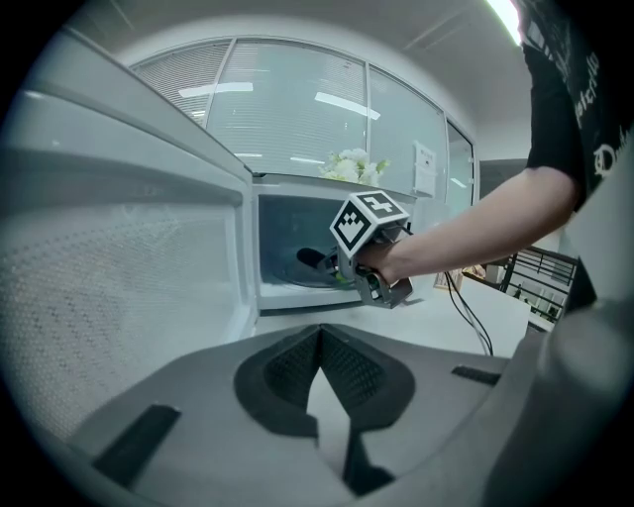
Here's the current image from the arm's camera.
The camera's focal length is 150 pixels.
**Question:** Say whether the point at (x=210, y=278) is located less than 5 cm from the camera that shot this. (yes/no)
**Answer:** no

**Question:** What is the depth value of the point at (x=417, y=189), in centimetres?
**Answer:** 113.1 cm

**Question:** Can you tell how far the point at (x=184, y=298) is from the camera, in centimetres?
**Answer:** 8.1 cm

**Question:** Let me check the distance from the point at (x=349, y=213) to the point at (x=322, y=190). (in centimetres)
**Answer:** 7.2 cm

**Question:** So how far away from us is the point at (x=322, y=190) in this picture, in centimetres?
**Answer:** 23.6 cm

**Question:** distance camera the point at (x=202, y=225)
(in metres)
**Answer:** 0.105 m

